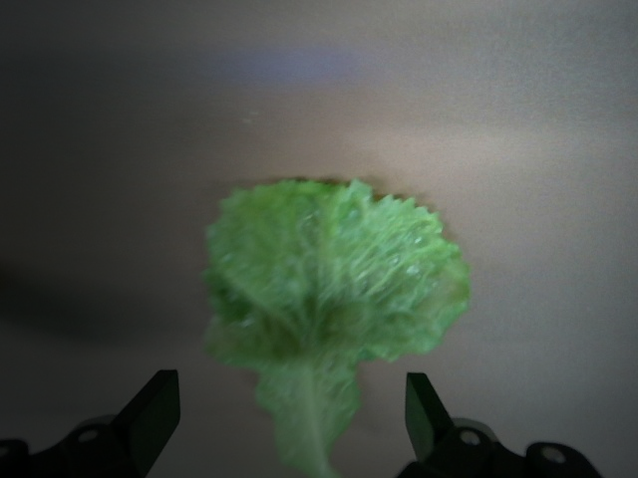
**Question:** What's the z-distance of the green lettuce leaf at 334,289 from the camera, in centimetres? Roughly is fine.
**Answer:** 16

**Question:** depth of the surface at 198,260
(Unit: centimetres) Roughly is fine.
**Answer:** 18

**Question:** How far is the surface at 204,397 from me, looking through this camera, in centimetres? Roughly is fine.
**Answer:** 24

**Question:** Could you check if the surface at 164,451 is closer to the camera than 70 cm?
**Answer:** yes

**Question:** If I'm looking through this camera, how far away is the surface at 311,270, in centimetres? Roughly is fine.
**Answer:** 16

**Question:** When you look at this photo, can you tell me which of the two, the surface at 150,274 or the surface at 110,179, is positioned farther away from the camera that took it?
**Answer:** surface at 150,274

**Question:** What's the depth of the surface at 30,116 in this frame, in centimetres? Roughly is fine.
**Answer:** 15

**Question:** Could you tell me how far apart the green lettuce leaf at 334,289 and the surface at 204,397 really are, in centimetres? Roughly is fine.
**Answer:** 14

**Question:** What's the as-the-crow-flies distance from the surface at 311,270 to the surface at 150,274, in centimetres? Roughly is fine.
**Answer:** 9

